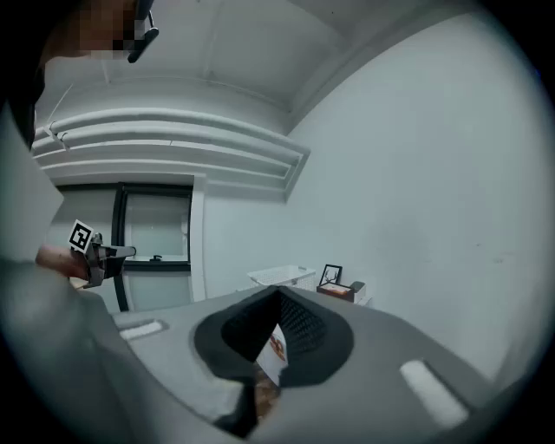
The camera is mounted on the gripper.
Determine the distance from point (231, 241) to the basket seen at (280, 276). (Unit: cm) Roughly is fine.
About 66 centimetres, straight-line.
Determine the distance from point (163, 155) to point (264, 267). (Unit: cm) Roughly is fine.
About 164 centimetres, straight-line.
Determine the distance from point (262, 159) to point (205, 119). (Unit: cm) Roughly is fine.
About 77 centimetres, straight-line.
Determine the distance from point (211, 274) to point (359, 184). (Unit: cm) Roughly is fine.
About 149 centimetres, straight-line.
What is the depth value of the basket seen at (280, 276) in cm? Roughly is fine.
Maybe 89 centimetres.
